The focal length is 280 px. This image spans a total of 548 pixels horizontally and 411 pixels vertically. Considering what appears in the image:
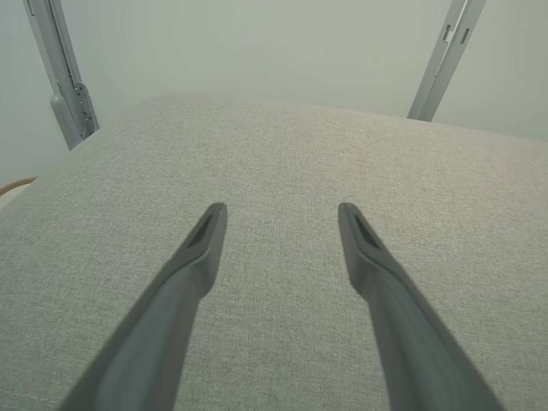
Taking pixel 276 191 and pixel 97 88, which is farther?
pixel 97 88

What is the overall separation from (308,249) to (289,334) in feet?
0.231

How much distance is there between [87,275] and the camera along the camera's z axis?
0.205 m

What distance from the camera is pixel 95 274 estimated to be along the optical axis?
20.6 cm

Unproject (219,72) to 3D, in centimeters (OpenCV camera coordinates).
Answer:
(-15.0, -36.7, 74.8)

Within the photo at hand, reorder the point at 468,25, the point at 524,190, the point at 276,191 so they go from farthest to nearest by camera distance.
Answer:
the point at 468,25
the point at 524,190
the point at 276,191

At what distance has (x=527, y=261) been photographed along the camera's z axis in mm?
244

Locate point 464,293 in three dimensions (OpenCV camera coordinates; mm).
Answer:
(152, 70, 219)

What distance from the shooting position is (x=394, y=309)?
0.068 m

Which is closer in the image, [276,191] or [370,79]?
[276,191]

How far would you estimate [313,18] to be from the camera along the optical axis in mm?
646

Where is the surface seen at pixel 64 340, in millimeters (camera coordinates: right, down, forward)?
(-137, 88, 177)

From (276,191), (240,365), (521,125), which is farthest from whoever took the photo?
(521,125)

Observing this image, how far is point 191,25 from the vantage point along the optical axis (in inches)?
26.77

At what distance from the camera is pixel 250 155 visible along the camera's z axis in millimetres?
327

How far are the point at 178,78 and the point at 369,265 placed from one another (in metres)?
0.842

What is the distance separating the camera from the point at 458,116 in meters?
0.759

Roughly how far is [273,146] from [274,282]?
189 mm

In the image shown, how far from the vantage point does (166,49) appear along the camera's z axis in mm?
722

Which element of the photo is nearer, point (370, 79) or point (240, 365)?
point (240, 365)

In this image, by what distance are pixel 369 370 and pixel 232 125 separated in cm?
32.2

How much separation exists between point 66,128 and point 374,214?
0.847 metres

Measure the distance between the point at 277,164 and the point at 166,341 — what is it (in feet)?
0.876
